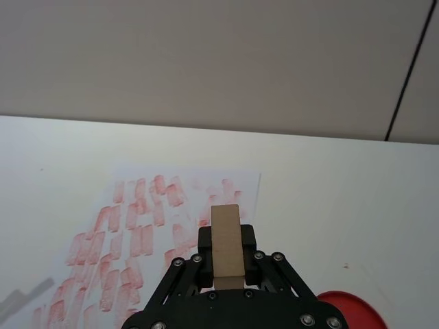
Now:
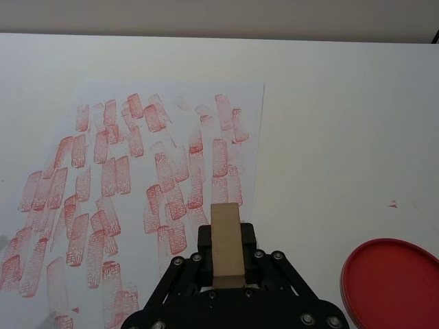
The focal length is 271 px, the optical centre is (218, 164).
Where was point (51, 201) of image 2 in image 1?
[91, 258]
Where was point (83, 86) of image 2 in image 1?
[120, 166]
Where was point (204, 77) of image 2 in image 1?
[214, 164]
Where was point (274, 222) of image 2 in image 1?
hidden
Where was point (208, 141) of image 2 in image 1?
hidden
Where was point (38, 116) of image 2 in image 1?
[84, 189]
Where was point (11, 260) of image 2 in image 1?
[57, 303]
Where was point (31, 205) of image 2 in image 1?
[75, 261]
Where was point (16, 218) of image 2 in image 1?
[62, 270]
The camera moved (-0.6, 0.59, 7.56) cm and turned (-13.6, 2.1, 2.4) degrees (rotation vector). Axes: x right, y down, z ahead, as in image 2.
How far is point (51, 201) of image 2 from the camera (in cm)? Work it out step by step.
Match in image 1: (91, 258)
Lens distortion: small
With the camera's turn undone = (91, 258) rotated by (13.6, -2.1, -2.4) degrees = (88, 196)
Disparity in x = 88 - 51 = 37 px
Pixels from centre = 88 - 218 = -130 px
Depth = (focal length * move right - pixels from centre * move ahead) / disparity = (271 * (-0.6) - (-130) * 7.56) / 37 = (-162.6 - (-982.8)) / 37 = 820.2 / 37 = 22.2 cm
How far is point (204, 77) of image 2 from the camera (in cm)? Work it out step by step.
Match in image 1: (214, 164)
Lens distortion: small
With the camera's turn undone = (214, 164) rotated by (13.6, -2.1, -2.4) degrees = (202, 99)
Disparity in y = 99 - 77 = 22 px
Pixels from centre = 99 - 164 = -65 px
Depth = (focal length * move down - pixels from centre * move ahead) / disparity = (271 * 0.59 - (-65) * 7.56) / 22 = (159.89 - (-491.4)) / 22 = 651.29 / 22 = 29.6 cm
